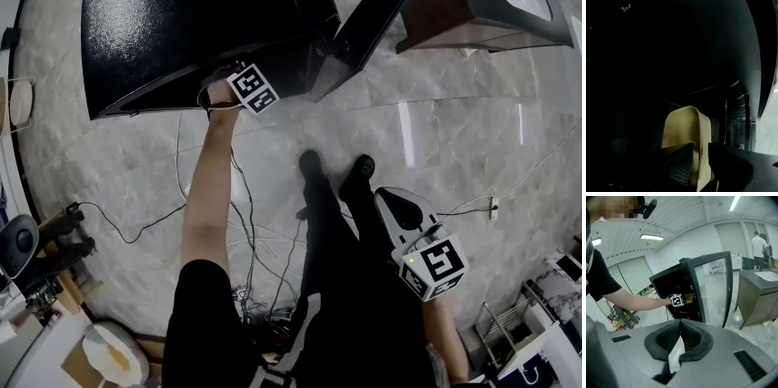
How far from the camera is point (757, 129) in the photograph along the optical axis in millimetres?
483

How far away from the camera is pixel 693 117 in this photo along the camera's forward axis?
5.27 inches

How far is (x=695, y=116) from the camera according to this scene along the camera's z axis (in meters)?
0.13

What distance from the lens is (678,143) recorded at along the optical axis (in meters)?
0.14

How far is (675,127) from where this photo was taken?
0.500 ft

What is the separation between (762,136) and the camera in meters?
0.41

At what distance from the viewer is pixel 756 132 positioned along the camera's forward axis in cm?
47.4
